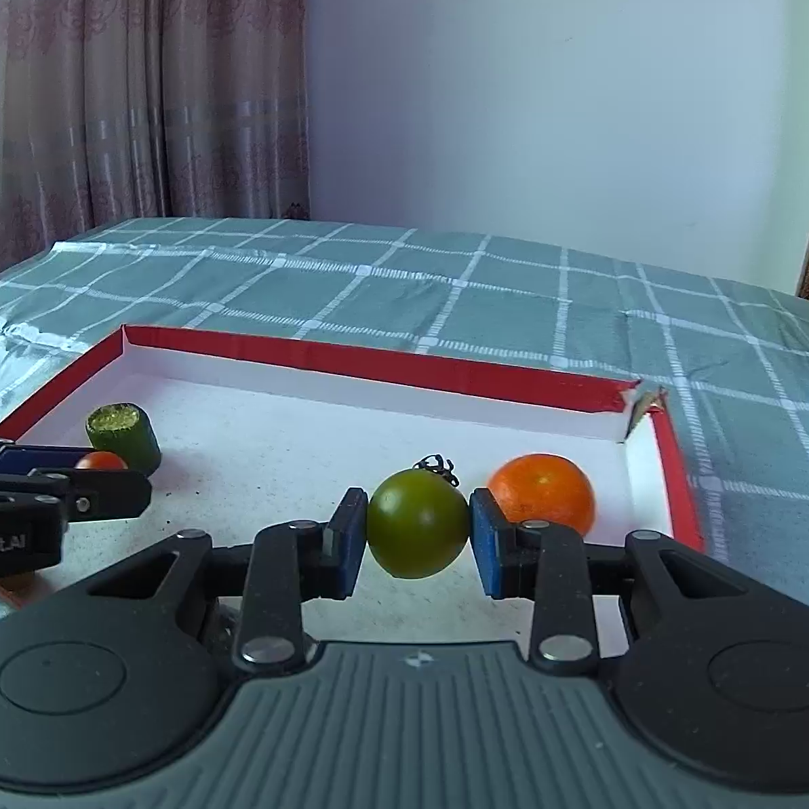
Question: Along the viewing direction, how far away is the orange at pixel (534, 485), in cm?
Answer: 18.6 cm

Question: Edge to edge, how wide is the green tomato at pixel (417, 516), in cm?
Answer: 2.8 cm

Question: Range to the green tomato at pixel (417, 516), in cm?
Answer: 12.4 cm

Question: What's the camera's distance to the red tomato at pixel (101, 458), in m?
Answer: 0.169 m

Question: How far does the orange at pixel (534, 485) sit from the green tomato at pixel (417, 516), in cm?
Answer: 7.6 cm

